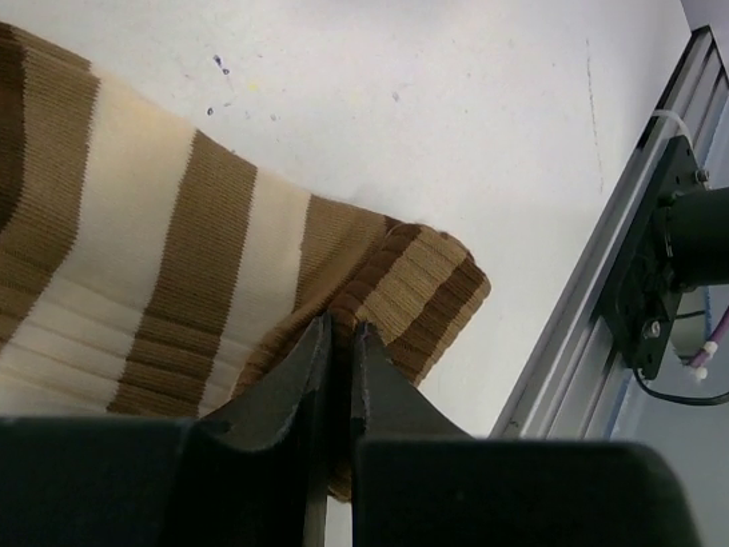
closest to lens, the point at (x=705, y=279) or the point at (x=208, y=288): the point at (x=208, y=288)
the point at (x=479, y=403) z-depth: 226 millimeters
the point at (x=688, y=222) depth beyond the point at (x=393, y=76): 117 millimeters
lens-to-point at (x=249, y=359) distance: 151 millimeters
the point at (x=678, y=204) camera depth: 337 millimeters
